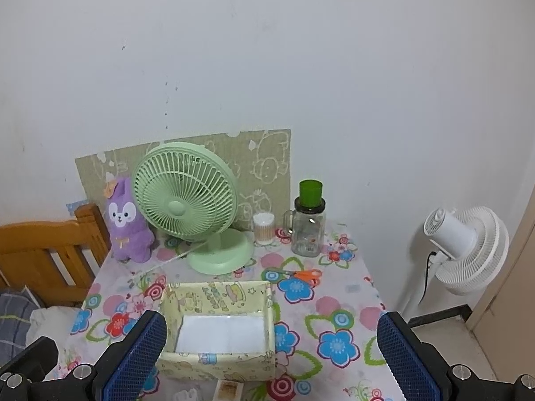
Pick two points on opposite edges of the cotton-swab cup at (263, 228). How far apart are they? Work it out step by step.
Real span: about 8.8 cm
Edge pixels: (263, 212), (263, 244)
Span in the image = 244 - 212 = 32 px
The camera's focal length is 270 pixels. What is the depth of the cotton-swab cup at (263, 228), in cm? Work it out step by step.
Distance = focal length * real span / span in the image = 270 * 8.8 / 32 = 74.2 cm
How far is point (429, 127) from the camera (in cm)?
64.0
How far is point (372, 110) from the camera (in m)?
0.610
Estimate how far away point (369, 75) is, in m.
0.554
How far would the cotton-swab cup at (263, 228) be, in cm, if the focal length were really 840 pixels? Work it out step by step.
Distance = focal length * real span / span in the image = 840 * 8.8 / 32 = 231.0 cm
